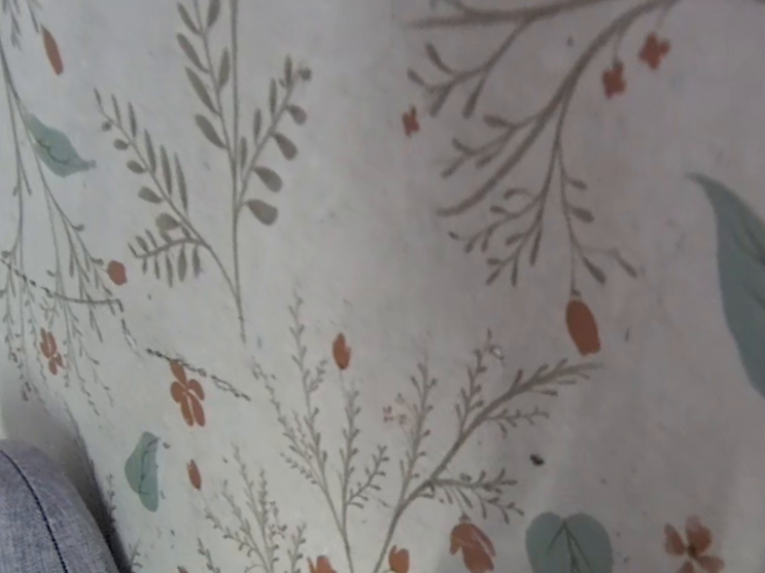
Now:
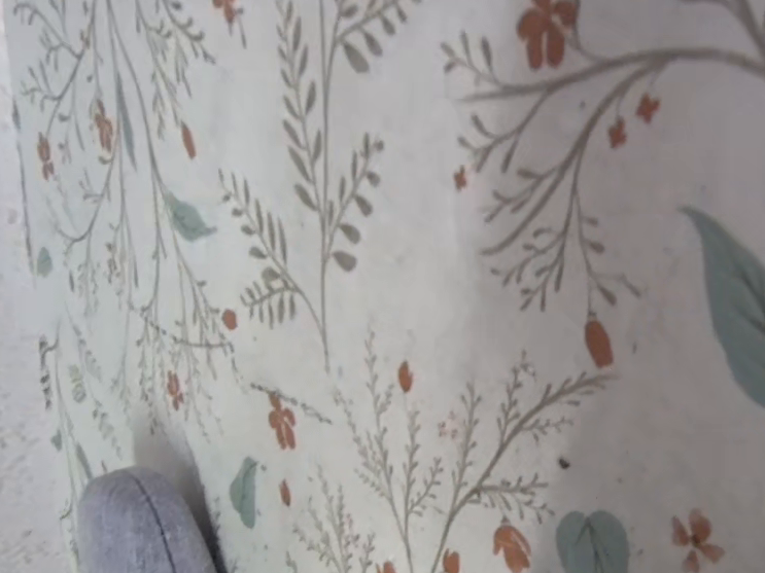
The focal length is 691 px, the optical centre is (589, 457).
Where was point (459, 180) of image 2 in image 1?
[409, 123]
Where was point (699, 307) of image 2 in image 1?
[709, 292]
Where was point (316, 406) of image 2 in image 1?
[230, 379]
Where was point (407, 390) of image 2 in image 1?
[343, 367]
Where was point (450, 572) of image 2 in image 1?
[398, 570]
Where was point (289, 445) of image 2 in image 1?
[198, 422]
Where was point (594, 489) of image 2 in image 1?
[573, 489]
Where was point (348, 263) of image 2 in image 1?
[267, 215]
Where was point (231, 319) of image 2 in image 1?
[118, 272]
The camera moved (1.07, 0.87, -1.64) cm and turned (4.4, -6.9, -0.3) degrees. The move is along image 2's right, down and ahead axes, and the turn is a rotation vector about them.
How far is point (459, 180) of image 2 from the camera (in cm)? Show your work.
In image 1: (409, 123)
Lens distortion: small, but non-square pixels can throw off triangulation
Estimated depth ≈ 14.0 cm
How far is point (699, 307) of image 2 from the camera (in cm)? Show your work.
In image 1: (709, 292)
Lens distortion: small, but non-square pixels can throw off triangulation
Estimated depth ≈ 11.2 cm
